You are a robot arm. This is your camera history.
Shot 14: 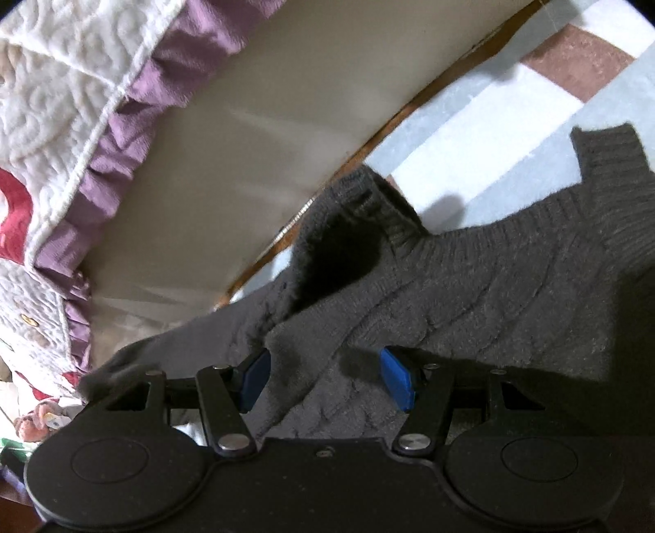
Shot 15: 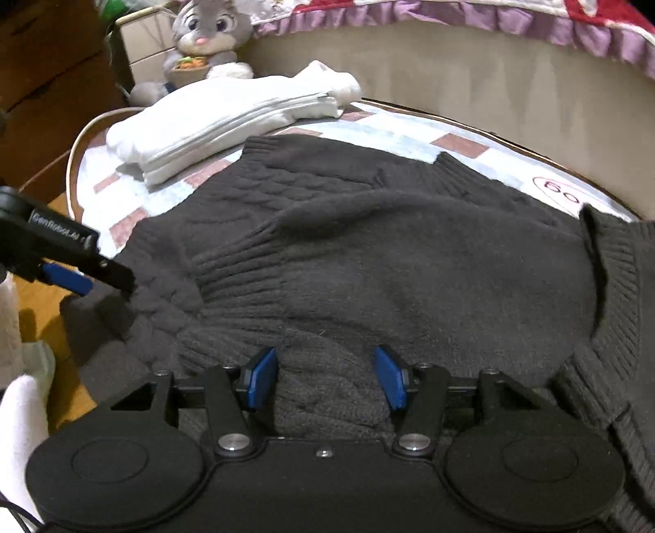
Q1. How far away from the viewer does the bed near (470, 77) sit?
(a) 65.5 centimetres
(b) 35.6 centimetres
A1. b

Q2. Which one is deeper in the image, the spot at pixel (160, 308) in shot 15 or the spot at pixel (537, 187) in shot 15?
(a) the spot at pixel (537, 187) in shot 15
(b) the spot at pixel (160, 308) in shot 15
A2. a

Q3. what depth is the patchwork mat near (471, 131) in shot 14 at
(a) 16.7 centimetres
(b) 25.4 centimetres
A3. a

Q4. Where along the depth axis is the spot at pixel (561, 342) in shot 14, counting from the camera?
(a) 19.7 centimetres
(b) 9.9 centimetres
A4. b

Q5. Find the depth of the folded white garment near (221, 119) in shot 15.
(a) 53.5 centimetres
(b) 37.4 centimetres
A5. b

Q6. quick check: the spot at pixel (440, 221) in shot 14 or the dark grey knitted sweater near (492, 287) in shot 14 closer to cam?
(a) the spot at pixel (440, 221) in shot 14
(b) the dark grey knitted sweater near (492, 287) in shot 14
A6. b

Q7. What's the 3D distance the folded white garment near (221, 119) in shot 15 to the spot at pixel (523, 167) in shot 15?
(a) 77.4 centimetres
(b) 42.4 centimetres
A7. b

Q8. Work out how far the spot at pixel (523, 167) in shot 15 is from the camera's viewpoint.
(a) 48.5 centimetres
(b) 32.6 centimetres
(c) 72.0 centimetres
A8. b

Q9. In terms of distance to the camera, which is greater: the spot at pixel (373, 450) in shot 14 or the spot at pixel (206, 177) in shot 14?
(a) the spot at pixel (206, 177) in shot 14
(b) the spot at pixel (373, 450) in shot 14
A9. a

